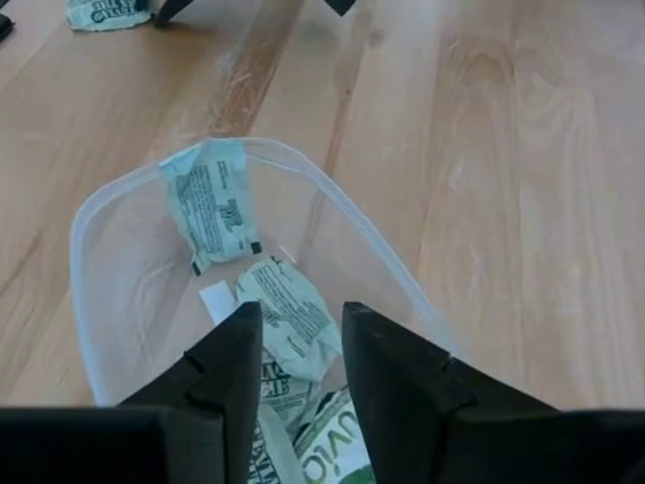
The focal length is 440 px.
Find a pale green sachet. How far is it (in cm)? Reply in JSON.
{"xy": [301, 330], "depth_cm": 16.2}
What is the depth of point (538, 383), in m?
0.168
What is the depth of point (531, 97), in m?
0.257
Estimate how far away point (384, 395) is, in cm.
7.9
